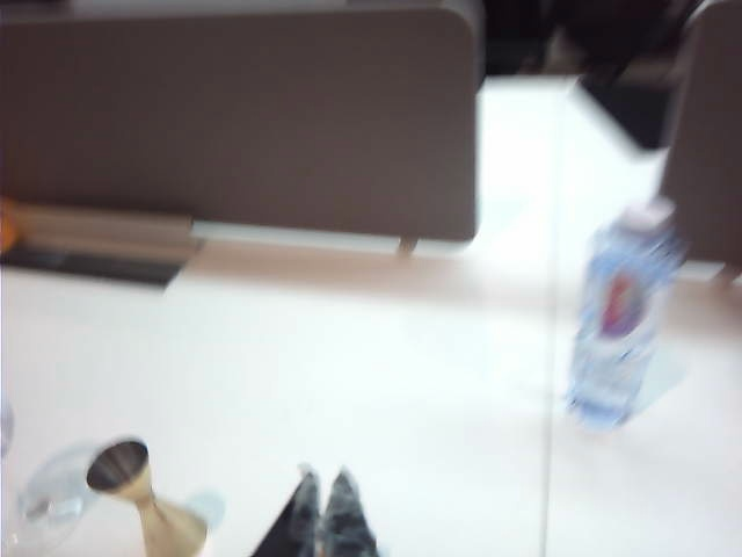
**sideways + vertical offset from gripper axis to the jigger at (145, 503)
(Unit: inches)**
Left: 6.7 in, then down: 10.8 in

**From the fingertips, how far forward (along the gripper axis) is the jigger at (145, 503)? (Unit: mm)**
187 mm

